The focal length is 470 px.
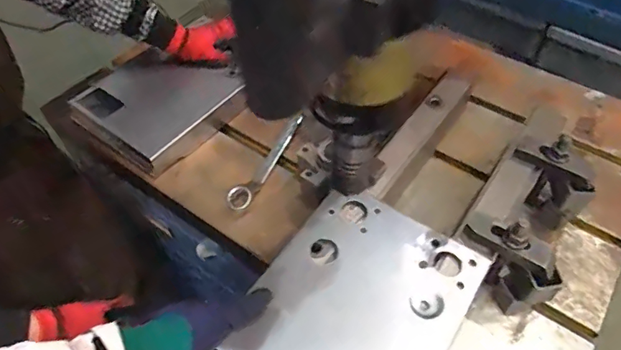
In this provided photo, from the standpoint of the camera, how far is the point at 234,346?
1.559 feet

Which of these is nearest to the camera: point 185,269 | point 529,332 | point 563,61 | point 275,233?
point 529,332

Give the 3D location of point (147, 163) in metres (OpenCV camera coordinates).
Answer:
(-0.241, -0.017, 0.693)

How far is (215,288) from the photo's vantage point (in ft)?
2.702

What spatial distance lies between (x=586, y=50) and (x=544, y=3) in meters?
0.169

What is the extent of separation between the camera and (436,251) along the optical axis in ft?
1.763

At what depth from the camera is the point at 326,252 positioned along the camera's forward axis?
541mm

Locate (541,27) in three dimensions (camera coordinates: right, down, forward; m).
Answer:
(0.578, -0.369, 1.176)

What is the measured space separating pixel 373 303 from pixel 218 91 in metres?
0.446

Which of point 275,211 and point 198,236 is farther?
point 198,236

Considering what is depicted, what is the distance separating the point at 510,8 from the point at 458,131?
0.574 meters

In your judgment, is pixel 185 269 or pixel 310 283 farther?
pixel 185 269

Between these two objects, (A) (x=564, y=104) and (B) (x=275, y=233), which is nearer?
(B) (x=275, y=233)

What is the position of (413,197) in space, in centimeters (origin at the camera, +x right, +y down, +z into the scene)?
(15.1, 3.3, 69.0)

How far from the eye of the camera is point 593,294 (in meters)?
0.599

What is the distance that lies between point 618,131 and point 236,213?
618 millimetres

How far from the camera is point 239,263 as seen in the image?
82.0 cm

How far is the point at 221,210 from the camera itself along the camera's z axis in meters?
0.681

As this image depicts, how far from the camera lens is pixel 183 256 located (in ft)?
2.737

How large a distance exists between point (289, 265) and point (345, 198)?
0.112 metres

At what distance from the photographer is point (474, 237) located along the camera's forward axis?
0.549 m

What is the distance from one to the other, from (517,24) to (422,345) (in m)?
0.992

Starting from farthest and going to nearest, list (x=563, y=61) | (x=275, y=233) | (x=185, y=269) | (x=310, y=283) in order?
(x=563, y=61)
(x=185, y=269)
(x=275, y=233)
(x=310, y=283)
